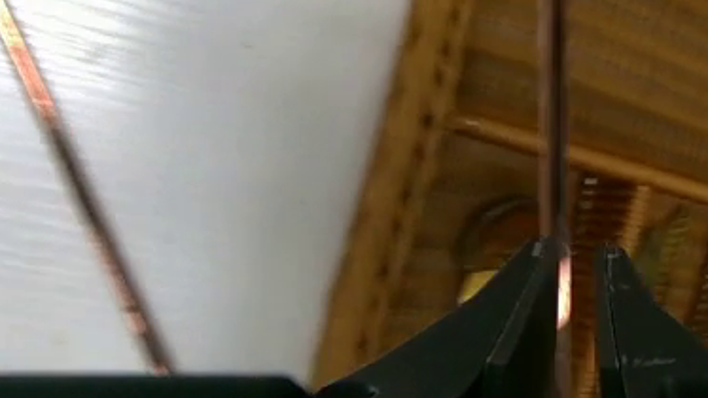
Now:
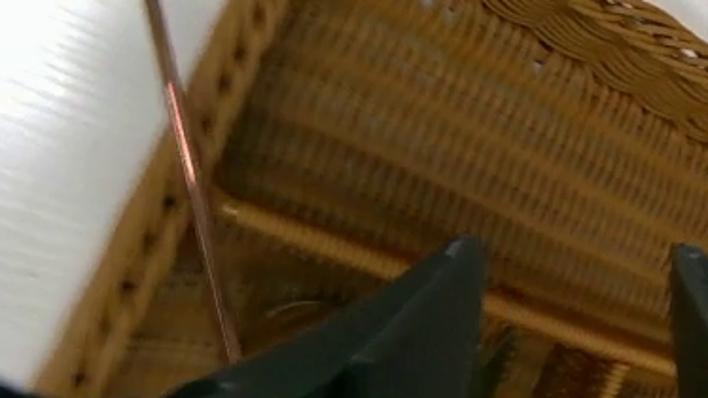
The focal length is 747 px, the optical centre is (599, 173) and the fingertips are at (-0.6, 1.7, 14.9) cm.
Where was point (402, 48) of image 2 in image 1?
out of view
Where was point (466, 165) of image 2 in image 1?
[623, 71]
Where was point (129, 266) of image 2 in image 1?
[407, 176]
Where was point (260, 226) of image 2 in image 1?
[496, 133]
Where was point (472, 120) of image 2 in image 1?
[623, 30]
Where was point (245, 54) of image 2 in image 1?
out of view
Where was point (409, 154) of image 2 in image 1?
[577, 67]
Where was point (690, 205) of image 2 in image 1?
out of view
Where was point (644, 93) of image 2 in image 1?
out of view
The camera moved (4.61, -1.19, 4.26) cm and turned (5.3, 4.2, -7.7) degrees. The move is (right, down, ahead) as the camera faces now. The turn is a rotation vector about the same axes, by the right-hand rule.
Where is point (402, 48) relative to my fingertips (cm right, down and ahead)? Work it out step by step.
Match in image 1: out of view, so can't triangulate
Depth ≈ 29.3 cm
Right of the camera = (x - centre x) · depth / focal length = (402 - 599) · 29.3 / 747 = -7.7 cm
Down from the camera = (y - centre y) · depth / focal length = (48 - 173) · 29.3 / 747 = -4.9 cm
Offset = (right, down, depth) - fingertips = (-7.7, -4.9, 29.3) - (-0.6, 1.7, 14.9) = (-7.1, -6.6, 14.4) cm
Is that point where the fingertips would close? no
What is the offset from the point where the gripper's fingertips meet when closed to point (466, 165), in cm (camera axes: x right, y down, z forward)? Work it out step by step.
Match in image 1: (623, 71)
Lens distortion: small
With the camera's turn undone = (623, 71) rotated by (-5.3, -4.2, 7.7) degrees = (577, 141)
Parallax in x = 577 - 466 = 111 px
Pixels from centre = 577 - 599 = -22 px
Depth = (focal length · move right - pixels from centre · move ahead) / parallax = (747 · 4.61 - (-22) · 4.26) / 111 = (3443.67 - (-93.72)) / 111 = 3537.39 / 111 = 31.9 cm
Right of the camera = (x - centre x) · depth / focal length = (466 - 599) · 31.9 / 747 = -5.7 cm
Down from the camera = (y - centre y) · depth / focal length = (165 - 173) · 31.9 / 747 = -0.3 cm
Offset = (right, down, depth) - fingertips = (-5.7, -0.3, 31.9) - (-0.6, 1.7, 14.9) = (-5.1, -2.0, 17.0) cm
Is that point where the fingertips would close? no
